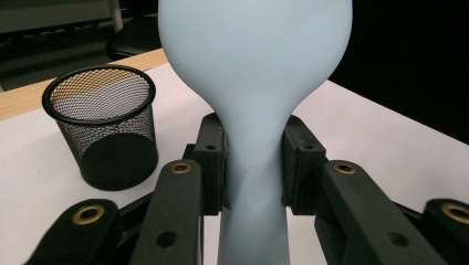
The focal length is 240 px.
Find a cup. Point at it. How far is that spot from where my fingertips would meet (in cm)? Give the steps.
Where the fingertips would meet: at (255, 136), depth ≈ 11.2 cm
Cup: at (98, 98), depth ≈ 25.2 cm
Ahead = object depth - fingertip depth = 25.2 - 11.2 = 14.0 cm
Right of the fingertips ≈ -15.2 cm
Down from the fingertips ≈ -3.8 cm
Total distance = √(ahead² + right² + down²) = √(14.0² + (-15.2)² + (-3.8)²) = 21.0 cm
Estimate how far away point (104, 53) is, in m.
1.676
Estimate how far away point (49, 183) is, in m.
0.245
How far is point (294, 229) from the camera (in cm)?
24.8
